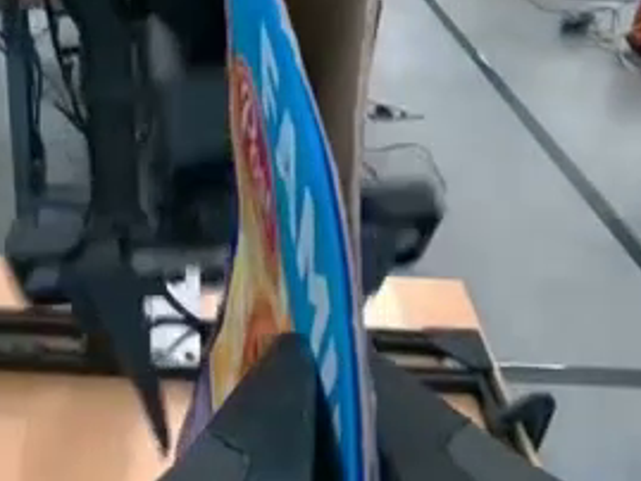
Query: 4 meters — is the spot at pixel (520, 267) closer than that to the camera?
Result: yes
Query: Determine whether the spot at pixel (561, 20) is located at a distance greater than 8 meters from the camera.
Result: no
Query: Tell me the distance from the viewpoint to the spot at pixel (582, 184). No need to be exact.
Result: 3.3 meters
Query: How far is the spot at pixel (8, 341) from where the picture was taken? No need to be exact.
Result: 0.7 meters
Query: I'd like to know the distance between the spot at pixel (8, 341) and the spot at pixel (582, 184). No need to be exact.
Result: 3.0 meters
